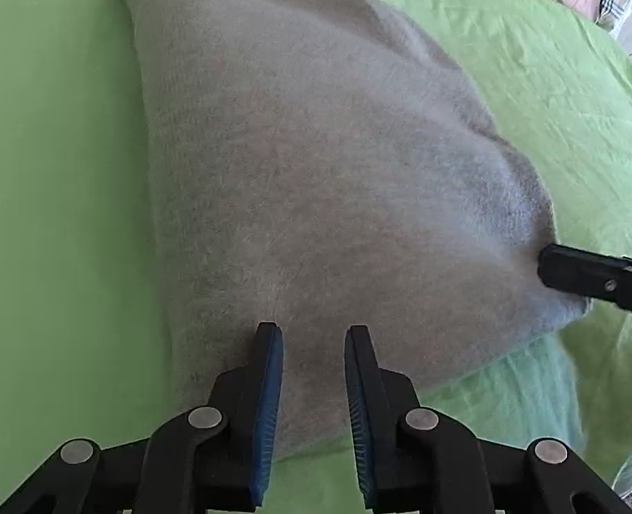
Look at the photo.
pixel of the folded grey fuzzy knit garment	321,191
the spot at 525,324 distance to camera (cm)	18.7
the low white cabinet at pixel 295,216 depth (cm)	Not in the image.
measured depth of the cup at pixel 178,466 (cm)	Not visible.
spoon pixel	Not in frame.
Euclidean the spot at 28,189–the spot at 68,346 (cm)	7.5
